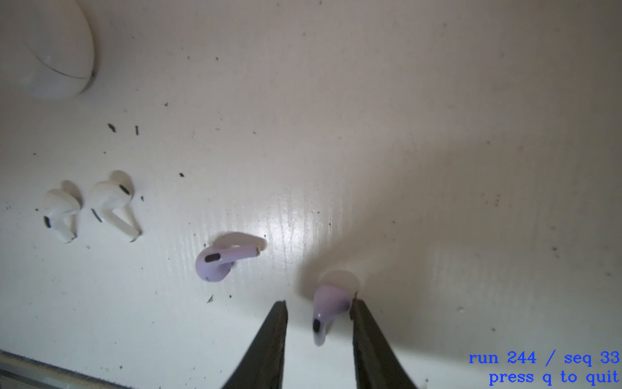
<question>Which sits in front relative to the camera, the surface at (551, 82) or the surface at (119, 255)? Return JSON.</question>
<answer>{"result": "surface at (551, 82)"}</answer>
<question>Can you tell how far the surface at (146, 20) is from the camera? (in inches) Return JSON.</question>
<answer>{"result_in": 3.8}</answer>
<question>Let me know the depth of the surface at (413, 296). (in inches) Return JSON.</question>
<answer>{"result_in": 3.8}</answer>
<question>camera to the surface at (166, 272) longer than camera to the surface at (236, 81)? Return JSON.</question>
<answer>{"result": true}</answer>
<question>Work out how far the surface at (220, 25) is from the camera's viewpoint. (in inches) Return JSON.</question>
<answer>{"result_in": 3.5}</answer>
